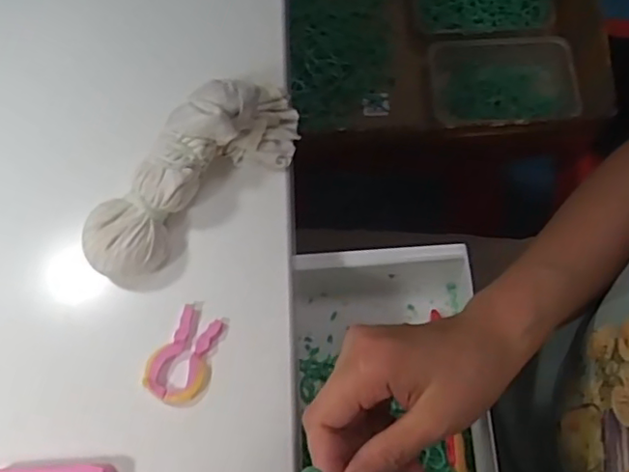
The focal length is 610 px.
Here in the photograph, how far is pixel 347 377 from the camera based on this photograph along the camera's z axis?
0.292m

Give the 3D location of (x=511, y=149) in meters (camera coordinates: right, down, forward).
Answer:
(0.220, -0.097, 0.672)

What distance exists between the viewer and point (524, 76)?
71.3 cm

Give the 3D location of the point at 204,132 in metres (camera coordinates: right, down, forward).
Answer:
(-0.066, -0.063, 0.372)

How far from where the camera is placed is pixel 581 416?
344 mm

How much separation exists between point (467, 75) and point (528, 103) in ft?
0.263

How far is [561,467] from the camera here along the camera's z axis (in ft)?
1.228

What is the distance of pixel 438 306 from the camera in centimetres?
47.3

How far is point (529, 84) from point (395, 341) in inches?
20.53

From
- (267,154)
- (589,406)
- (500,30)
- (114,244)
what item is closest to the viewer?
(589,406)

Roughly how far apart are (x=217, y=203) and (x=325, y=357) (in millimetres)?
150

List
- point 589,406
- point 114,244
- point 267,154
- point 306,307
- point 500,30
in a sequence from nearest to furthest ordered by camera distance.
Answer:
1. point 589,406
2. point 114,244
3. point 267,154
4. point 306,307
5. point 500,30

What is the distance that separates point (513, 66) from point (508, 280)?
1.509ft

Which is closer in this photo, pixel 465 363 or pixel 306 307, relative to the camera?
pixel 465 363

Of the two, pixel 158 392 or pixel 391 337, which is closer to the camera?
pixel 391 337

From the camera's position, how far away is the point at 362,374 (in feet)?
0.952

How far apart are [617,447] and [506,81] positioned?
495 millimetres

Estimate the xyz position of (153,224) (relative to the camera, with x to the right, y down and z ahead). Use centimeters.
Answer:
(-9.9, -0.7, 38.2)

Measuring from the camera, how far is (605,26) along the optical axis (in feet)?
2.430

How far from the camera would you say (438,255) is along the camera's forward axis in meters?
0.434

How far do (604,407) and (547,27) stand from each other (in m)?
0.536

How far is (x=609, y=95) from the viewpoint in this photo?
598 mm

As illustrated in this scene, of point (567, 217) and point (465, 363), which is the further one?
point (567, 217)
